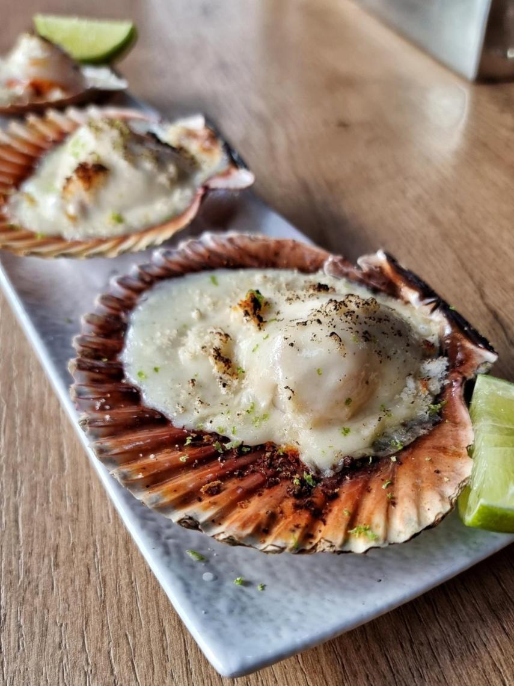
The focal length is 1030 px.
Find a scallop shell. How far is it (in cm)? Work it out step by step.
Location: (251, 478)
Opposite edges: (73, 375), (468, 470)
Span in the image = √((468 - 73)² + (470 - 375)²) = 406 px
True span ≈ 8.9 cm
Distance from the camera = focal length · true span / span in the image = 1030 · 8.9 / 406 = 22.6 cm
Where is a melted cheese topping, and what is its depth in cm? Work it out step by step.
Location: (287, 363)
Opposite edges: (128, 336), (440, 387)
Span in the image = √((440 - 128)² + (387 - 336)²) = 316 px
True span ≈ 7.4 cm
Distance from the camera = focal length · true span / span in the image = 1030 · 7.4 / 316 = 24.1 cm
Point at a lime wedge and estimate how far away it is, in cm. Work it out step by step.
Location: (87, 36)
Opposite edges: (35, 25), (132, 43)
Span in the image = √((132 - 35)² + (43 - 25)²) = 99 px
True span ≈ 3.9 cm
Distance from the camera = focal length · true span / span in the image = 1030 · 3.9 / 99 = 40.6 cm
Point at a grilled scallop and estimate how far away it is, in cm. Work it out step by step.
Location: (279, 395)
Opposite edges: (77, 354), (471, 429)
Span in the image = √((471 - 77)² + (429 - 354)²) = 401 px
True span ≈ 9.2 cm
Distance from the camera = focal length · true span / span in the image = 1030 · 9.2 / 401 = 23.6 cm
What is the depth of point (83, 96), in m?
0.368
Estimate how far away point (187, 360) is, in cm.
24.7
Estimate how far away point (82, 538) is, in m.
0.232
